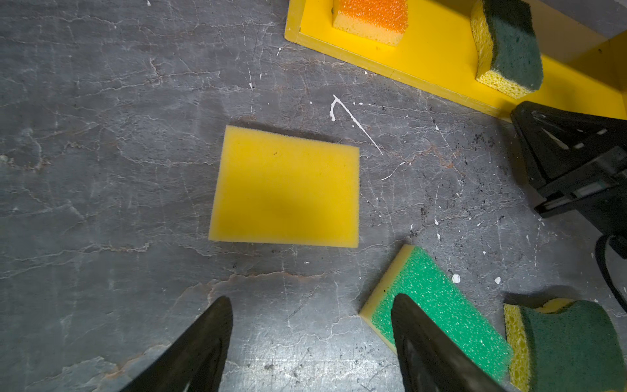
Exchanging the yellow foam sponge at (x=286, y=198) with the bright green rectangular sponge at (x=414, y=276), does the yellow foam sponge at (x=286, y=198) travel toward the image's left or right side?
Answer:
right
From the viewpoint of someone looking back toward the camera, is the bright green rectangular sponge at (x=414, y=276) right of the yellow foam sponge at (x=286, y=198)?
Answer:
no
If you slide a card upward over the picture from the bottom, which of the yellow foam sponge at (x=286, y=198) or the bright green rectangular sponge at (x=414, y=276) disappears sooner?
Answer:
the bright green rectangular sponge
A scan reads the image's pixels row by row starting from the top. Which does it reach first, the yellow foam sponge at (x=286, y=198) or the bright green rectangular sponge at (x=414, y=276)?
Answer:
the yellow foam sponge
